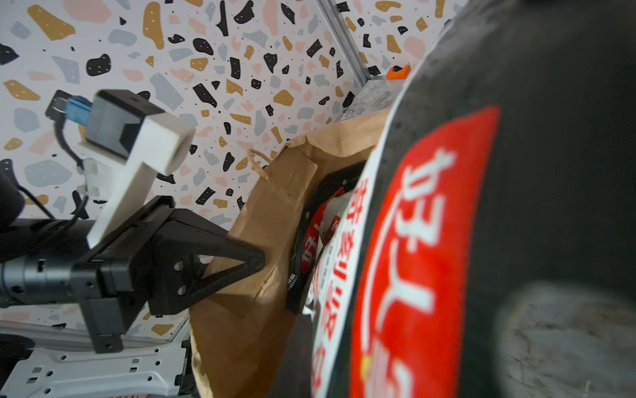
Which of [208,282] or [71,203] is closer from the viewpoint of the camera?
[208,282]

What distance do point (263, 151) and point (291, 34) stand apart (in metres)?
0.296

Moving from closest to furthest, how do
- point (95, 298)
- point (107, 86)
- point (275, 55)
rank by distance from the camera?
1. point (95, 298)
2. point (107, 86)
3. point (275, 55)

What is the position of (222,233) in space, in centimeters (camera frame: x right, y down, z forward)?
(-7.3, 2.7, 17.8)

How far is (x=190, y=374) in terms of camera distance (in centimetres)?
35.6

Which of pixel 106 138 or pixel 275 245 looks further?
pixel 275 245

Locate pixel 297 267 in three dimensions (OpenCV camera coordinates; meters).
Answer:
(-0.014, 0.059, 0.202)

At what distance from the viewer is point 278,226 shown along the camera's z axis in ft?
0.648

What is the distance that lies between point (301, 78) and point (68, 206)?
0.613m

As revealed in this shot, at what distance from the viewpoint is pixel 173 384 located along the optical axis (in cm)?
33.5

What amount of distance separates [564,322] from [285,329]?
199mm

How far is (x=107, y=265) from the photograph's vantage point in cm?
12.3

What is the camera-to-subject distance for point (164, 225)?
0.158 metres

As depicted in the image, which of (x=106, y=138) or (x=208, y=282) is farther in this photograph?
(x=208, y=282)

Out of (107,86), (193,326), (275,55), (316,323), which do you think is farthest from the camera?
(275,55)

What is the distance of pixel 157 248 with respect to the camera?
0.148 m

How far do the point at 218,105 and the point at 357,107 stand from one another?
15.27 inches

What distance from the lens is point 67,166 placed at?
446 millimetres

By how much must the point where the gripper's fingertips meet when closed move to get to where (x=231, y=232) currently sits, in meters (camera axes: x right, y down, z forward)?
(-0.068, -0.025, 0.086)

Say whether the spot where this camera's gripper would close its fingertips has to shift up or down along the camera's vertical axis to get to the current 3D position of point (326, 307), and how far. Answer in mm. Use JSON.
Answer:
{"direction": "up", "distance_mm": 17}

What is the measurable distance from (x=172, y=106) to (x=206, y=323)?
50.0 centimetres

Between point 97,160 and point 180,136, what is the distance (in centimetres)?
4.6

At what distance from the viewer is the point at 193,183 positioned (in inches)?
22.85

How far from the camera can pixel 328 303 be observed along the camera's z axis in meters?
0.073

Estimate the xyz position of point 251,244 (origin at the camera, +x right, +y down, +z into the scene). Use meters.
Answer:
(-0.051, 0.036, 0.186)

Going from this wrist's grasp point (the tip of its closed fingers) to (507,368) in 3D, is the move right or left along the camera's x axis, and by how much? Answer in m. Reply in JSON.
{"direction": "right", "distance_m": 0.035}

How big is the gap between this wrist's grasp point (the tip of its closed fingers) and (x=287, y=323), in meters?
0.130
